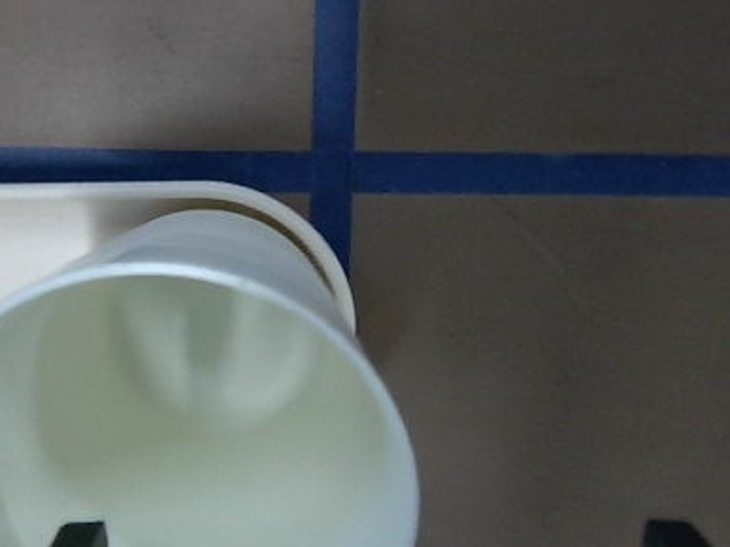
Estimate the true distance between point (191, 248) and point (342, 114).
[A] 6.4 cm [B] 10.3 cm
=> [A]
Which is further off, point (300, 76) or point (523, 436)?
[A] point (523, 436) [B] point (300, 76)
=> [A]
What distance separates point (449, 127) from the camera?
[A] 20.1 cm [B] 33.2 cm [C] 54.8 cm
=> [A]
